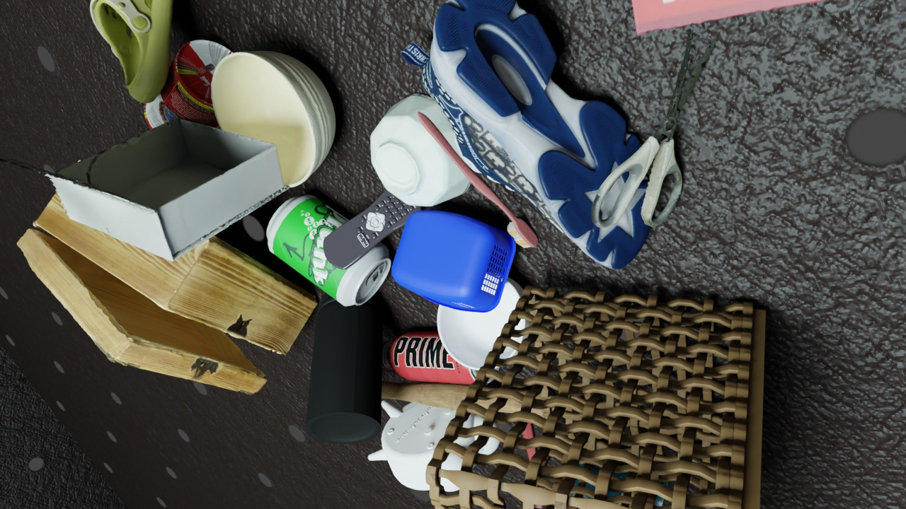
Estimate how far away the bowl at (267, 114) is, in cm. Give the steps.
Opposite edges: (219, 62), (327, 156)
Physical span across the view ≈ 15.9 cm
Span in the image = sqrt((327 - 219)^2 + (156 - 62)^2) = 143 px
Focal length ≈ 650 px
Distance = focal length * physical span / span in the image = 650 * 15.9 / 143 = 72.3 cm
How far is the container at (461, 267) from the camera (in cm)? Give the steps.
Opposite edges: (398, 243), (508, 278)
Physical span across the view ≈ 11.8 cm
Span in the image = sqrt((508 - 398)^2 + (278 - 243)^2) = 115 px
Distance = focal length * physical span / span in the image = 650 * 11.8 / 115 = 66.7 cm
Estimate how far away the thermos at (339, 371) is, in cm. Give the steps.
Opposite edges: (334, 300), (331, 442)
Physical span across the view ≈ 17.7 cm
Span in the image = sqrt((334 - 331)^2 + (442 - 300)^2) = 142 px
Distance = focal length * physical span / span in the image = 650 * 17.7 / 142 = 81.0 cm
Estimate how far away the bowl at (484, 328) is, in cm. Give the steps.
Opposite edges: (511, 279), (462, 365)
Physical span across the view ≈ 10.8 cm
Span in the image = sqrt((511 - 462)^2 + (365 - 279)^2) = 99 px
Distance = focal length * physical span / span in the image = 650 * 10.8 / 99 = 70.9 cm
